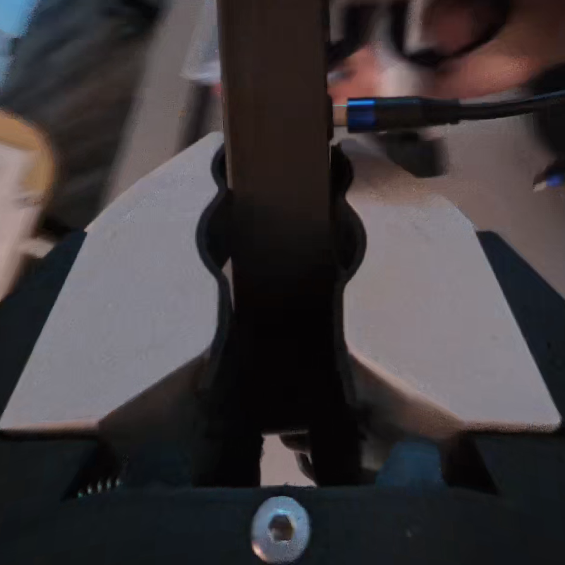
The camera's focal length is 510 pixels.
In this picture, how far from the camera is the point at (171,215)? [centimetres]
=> 9.6 cm
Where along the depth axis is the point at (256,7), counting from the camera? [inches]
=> 3.5 in
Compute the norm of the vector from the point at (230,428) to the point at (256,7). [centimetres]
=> 8.1 cm
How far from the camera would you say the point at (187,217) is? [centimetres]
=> 9.6 cm
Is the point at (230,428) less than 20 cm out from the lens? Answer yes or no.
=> yes
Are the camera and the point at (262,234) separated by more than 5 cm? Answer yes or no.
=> yes
